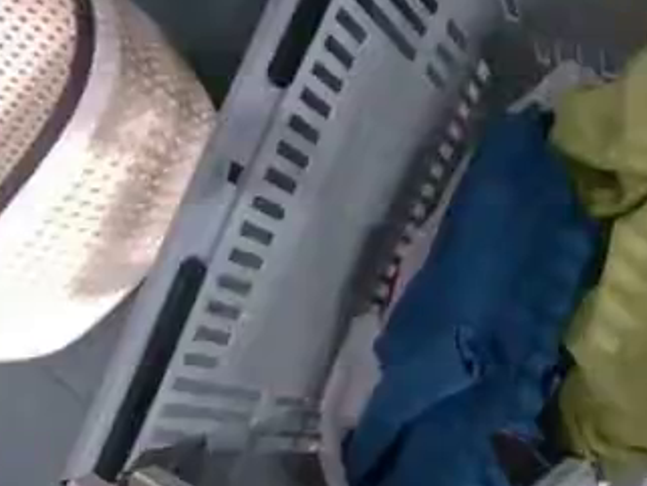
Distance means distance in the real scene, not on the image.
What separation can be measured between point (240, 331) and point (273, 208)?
2.70 inches

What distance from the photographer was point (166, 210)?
1.676 ft

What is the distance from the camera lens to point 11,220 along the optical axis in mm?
415

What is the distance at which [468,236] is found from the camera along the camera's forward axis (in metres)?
0.34

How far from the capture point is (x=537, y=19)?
15.94 inches

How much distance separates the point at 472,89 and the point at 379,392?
22.0cm

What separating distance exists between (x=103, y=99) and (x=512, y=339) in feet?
0.94

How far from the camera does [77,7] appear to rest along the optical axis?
1.375 ft

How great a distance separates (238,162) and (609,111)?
18.5 centimetres

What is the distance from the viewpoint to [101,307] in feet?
1.83

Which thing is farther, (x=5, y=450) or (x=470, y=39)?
(x=5, y=450)

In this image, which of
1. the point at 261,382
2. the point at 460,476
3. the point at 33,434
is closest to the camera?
the point at 460,476

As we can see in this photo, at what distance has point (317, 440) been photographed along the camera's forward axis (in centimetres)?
44.3

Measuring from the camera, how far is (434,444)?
1.023 ft

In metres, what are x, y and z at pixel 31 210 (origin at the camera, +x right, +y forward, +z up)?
(-0.184, 0.423, 0.020)

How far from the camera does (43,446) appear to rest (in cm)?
62.7

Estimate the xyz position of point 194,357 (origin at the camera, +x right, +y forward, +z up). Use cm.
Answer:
(-6.6, 33.9, -5.9)

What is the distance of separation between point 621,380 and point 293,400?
0.637 feet

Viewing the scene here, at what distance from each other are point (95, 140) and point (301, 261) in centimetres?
16.3

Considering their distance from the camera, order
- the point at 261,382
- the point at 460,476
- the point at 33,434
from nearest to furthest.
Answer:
the point at 460,476
the point at 261,382
the point at 33,434

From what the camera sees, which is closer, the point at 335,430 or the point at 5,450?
the point at 335,430

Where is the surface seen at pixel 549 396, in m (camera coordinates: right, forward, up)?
(0.112, 0.324, -0.076)
